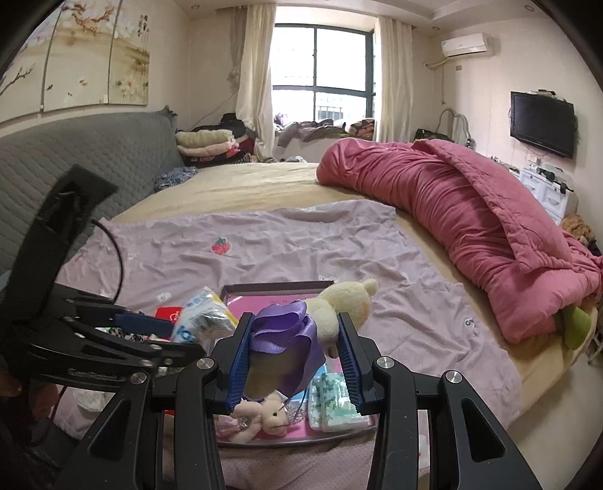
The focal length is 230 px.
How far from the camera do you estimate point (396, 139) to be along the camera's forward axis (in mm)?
2702

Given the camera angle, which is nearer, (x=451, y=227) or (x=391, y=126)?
(x=451, y=227)

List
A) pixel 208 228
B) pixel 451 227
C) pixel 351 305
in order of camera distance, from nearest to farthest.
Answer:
pixel 351 305 → pixel 451 227 → pixel 208 228

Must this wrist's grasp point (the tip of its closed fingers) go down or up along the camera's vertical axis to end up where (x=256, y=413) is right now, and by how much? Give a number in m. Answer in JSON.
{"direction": "down", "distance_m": 0.141}

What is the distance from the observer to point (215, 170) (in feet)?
5.354

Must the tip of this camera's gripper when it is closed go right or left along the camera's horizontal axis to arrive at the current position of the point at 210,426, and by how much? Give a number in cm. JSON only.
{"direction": "left", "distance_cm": 2.6}

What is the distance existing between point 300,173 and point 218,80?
207.0 centimetres

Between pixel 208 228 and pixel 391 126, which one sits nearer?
pixel 208 228

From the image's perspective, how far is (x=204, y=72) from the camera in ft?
6.761

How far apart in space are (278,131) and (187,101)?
1.253 m

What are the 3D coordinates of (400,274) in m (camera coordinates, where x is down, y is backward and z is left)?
(0.038, -0.492, -0.234)

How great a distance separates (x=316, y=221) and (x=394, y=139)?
2735 millimetres

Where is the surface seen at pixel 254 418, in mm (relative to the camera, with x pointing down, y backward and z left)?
(184, -218, 50)

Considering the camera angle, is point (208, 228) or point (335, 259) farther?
point (208, 228)

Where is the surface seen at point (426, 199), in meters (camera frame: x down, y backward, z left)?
(-0.192, -0.672, -0.427)

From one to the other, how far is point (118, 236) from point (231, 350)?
0.872 metres

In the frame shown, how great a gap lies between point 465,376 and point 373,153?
101.5cm

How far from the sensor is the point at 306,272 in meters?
0.542

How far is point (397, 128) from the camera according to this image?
8.577 feet

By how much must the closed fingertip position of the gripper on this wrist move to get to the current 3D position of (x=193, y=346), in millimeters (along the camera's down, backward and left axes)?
(29, -22, 78)

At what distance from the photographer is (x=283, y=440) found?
22.1 cm

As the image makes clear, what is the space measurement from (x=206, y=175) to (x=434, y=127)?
3.191 metres

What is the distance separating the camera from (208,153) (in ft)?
5.803

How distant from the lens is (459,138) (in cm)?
238.7

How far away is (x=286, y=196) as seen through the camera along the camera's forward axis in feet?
3.347

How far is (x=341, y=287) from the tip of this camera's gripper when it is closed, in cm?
3.3

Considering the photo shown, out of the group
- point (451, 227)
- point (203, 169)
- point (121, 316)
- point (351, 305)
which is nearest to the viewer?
point (351, 305)
